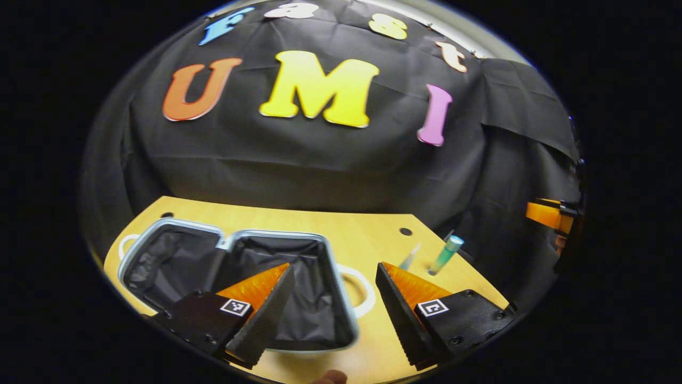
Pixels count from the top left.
1. Please determine how far apart the surface at x=306, y=181 and the surface at x=449, y=253 are. Round it.
0.49 meters
2. Q: distance between the surface at x=371, y=126 and the surface at x=305, y=197? Round it.
0.35 meters
3. Does the surface at x=449, y=253 lie farther from the camera than the surface at x=306, y=181?
no
4. How much distance separates the camera from the surface at x=390, y=290? Round it.
0.10 meters
5. What's the range from the camera to the surface at x=305, y=197? Round it.
0.58 meters
6. Tell me the distance from the viewpoint to the surface at x=229, y=178. Round it.
0.49 meters
